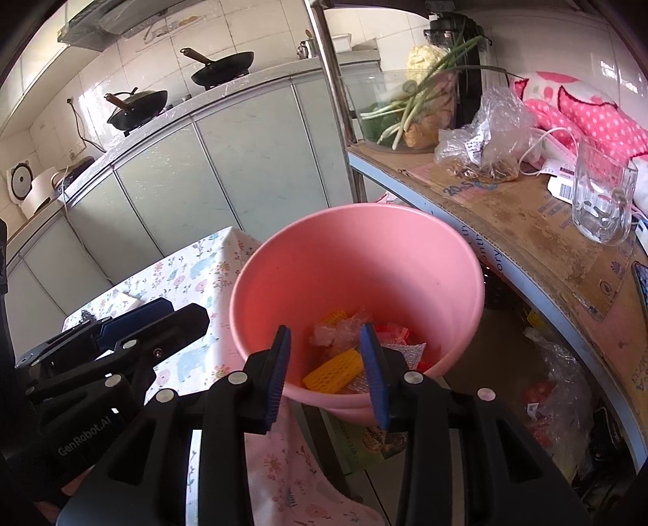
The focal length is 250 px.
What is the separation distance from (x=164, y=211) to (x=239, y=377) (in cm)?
106.1

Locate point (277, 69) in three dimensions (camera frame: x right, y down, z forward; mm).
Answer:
(-172, -724, 689)

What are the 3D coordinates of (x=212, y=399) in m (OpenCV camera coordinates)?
(-0.035, 0.041, 0.065)

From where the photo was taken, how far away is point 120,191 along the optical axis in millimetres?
745

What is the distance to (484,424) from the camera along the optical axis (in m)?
0.051

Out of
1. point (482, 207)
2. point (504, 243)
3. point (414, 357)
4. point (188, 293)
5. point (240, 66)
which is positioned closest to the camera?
point (504, 243)

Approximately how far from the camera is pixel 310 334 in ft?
1.124

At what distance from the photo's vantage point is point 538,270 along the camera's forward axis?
0.516ft

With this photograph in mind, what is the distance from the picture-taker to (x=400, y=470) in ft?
0.813

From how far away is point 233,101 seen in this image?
2.381 feet

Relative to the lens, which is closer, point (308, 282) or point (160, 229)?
point (308, 282)

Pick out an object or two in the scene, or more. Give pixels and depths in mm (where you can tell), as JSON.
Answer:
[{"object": "pink bucket", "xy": [405, 250], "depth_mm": 289}, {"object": "yellow foam net", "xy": [334, 372]}]

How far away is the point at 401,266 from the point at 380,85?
0.299 m

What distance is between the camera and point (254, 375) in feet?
0.271

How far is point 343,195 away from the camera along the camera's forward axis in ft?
3.627

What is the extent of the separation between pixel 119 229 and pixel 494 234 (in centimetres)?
125.9

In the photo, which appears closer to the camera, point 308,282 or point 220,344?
point 220,344

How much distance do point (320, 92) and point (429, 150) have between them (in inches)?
26.28
